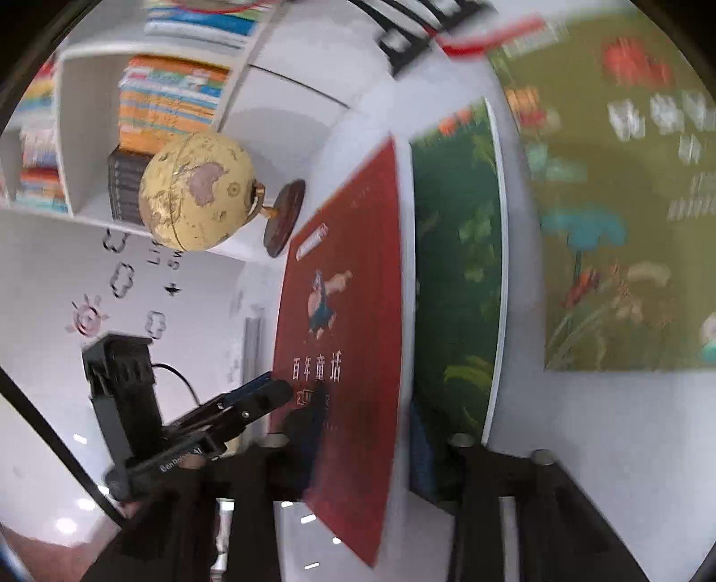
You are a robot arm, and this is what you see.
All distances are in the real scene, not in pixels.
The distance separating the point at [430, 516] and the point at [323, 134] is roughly 494 millimetres.
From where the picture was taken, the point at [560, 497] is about 51 millimetres away.
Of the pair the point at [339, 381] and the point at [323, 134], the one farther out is the point at [323, 134].
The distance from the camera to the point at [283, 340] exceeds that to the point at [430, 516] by 119 millimetres.
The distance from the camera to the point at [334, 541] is 161 millimetres.
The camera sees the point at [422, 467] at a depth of 76 millimetres.
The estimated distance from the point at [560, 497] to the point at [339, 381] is 124 millimetres.
